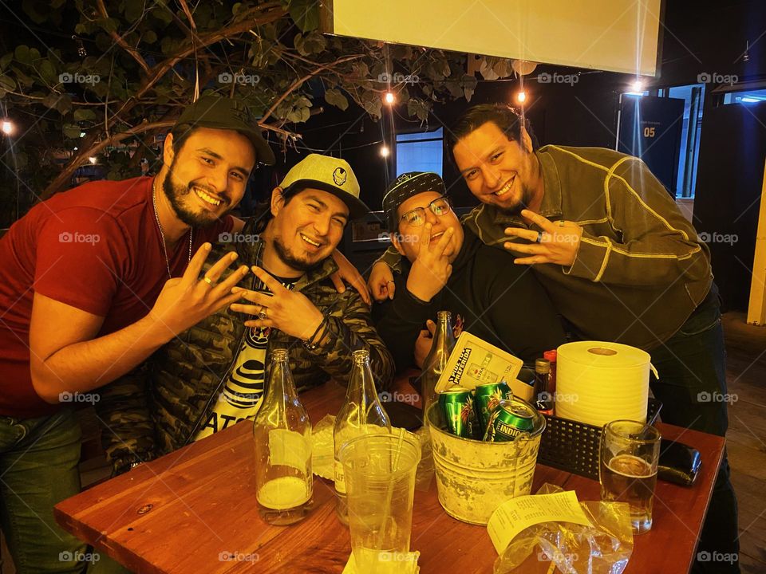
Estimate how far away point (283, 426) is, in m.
1.12
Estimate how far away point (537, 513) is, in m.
0.94
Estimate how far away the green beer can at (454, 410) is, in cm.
102.6
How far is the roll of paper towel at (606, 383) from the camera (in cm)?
118.1
